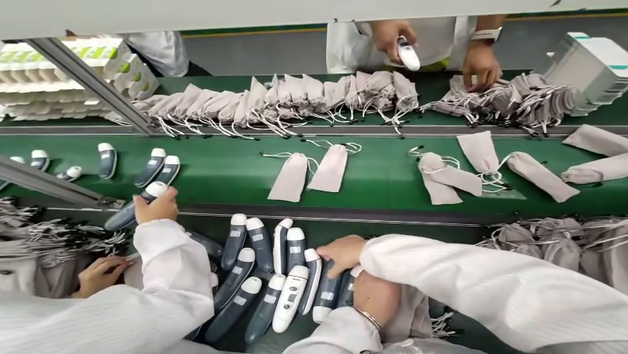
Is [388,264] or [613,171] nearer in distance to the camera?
[388,264]

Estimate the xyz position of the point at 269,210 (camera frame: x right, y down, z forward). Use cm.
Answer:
(-10.4, 10.7, 57.1)

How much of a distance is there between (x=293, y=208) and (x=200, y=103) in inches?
22.57

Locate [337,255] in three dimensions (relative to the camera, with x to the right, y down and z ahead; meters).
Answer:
(0.045, 0.195, 0.437)

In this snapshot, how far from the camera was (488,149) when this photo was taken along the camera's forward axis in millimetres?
628

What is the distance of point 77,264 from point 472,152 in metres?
0.99

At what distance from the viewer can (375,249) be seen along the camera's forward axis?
0.33m

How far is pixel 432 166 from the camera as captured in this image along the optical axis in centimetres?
54.2

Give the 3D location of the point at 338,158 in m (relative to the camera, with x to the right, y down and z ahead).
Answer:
(0.063, -0.058, 0.642)

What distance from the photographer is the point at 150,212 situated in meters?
0.45

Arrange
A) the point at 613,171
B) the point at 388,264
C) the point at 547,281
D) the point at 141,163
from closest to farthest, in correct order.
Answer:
the point at 547,281, the point at 388,264, the point at 613,171, the point at 141,163

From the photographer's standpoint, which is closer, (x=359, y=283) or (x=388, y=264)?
(x=388, y=264)

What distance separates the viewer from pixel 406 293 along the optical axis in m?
0.39

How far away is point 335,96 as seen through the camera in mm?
809

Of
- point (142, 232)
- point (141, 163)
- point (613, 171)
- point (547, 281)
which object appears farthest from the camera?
point (141, 163)

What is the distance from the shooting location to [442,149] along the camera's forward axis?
2.251 feet

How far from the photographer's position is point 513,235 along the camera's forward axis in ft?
1.40

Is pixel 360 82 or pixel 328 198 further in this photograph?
pixel 360 82

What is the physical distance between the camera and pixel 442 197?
0.56 metres

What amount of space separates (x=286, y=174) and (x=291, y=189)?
0.175 ft

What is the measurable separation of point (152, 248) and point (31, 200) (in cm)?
60.0

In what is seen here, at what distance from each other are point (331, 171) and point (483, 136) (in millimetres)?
423

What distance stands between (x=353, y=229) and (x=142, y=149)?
0.73 meters
